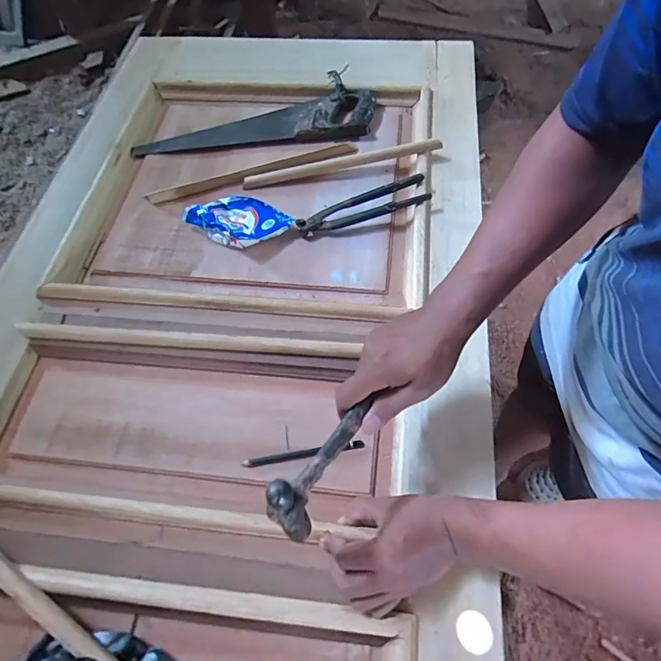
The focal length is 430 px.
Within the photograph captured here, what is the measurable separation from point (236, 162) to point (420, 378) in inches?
22.86

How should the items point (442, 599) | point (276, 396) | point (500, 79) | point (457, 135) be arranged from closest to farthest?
point (442, 599)
point (276, 396)
point (457, 135)
point (500, 79)

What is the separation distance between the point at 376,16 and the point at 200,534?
2.457 metres

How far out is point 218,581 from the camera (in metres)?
0.512

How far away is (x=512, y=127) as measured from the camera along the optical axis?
6.205ft

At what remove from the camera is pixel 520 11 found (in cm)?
211.3

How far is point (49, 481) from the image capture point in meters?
0.598

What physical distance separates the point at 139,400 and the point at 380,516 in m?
0.358

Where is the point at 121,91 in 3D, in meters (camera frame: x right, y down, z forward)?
(-0.438, -0.505, 0.910)

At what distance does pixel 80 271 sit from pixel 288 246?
1.134 feet

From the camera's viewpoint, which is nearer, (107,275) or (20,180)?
(107,275)

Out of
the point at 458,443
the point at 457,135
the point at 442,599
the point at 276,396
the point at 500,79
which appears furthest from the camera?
the point at 500,79

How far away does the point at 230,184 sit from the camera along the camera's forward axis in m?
0.783

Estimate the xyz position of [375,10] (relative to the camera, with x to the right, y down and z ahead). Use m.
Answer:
(0.234, -1.682, 2.137)

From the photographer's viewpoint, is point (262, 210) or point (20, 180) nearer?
point (262, 210)

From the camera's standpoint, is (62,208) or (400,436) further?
(62,208)

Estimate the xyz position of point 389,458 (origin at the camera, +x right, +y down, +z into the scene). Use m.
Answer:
(0.077, 0.161, 0.565)

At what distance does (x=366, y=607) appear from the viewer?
461 mm

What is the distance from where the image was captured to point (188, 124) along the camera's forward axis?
34.44 inches

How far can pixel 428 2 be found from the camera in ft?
7.492

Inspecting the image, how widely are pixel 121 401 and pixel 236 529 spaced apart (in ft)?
0.781

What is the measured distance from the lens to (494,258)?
16.32 inches

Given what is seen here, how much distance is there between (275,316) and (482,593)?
0.421 m
